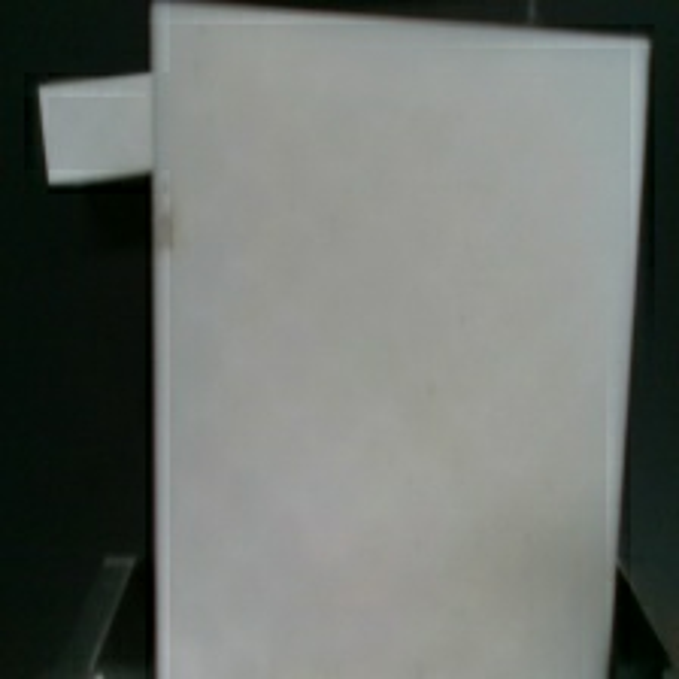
<question>depth of the spot at pixel (119, 483)
(in cm) Leave out the unit.</question>
<answer>22.8</answer>
<question>Judging from the image, how far is the spot at pixel (4, 268) from the spot at pixel (134, 489) in cm? Leave out the unit.</question>
<answer>7.9</answer>
<question>Depth of the spot at pixel (134, 489) from the viewer in cm? Leave out the unit.</question>
<answer>22.9</answer>
<question>Estimate how far from the lens the spot at pixel (71, 544) is. (in cm) Leave out the unit.</question>
<answer>22.8</answer>
